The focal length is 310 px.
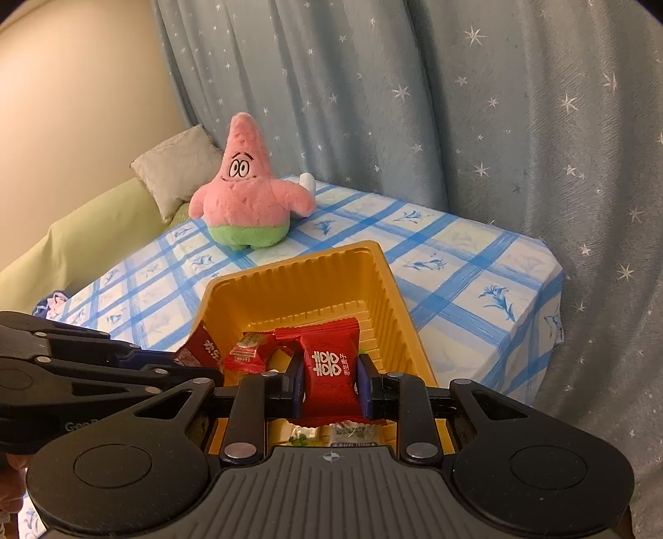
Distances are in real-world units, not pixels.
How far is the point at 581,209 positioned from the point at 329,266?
0.390 m

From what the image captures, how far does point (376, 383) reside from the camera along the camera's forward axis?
101mm

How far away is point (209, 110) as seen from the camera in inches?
48.79

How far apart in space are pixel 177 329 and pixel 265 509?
44.0cm

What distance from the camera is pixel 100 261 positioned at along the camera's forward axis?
3.990 feet

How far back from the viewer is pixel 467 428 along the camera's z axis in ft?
0.221

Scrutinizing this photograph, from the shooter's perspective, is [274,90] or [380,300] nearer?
[380,300]

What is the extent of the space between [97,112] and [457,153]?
176.0 centimetres

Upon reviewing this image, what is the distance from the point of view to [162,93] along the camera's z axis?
1305mm

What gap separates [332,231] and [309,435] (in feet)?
1.270

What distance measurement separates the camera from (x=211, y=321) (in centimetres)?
32.6

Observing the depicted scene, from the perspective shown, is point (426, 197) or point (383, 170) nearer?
point (426, 197)

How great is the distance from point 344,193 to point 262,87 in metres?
0.502

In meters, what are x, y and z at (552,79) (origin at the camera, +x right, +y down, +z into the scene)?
(0.310, -0.290, 0.273)

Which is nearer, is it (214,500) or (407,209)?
(214,500)

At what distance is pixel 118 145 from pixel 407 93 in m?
1.593

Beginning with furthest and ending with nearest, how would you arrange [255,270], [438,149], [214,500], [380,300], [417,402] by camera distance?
[438,149], [255,270], [380,300], [417,402], [214,500]

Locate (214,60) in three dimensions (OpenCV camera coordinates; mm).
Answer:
(-471, -917, 940)

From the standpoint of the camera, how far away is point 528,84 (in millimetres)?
310

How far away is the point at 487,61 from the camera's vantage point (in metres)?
0.355

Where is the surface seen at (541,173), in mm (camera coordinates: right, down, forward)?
(322, -173, 370)

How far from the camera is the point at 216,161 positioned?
135.7 centimetres

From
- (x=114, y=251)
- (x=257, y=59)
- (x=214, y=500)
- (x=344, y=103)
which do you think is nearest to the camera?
(x=214, y=500)
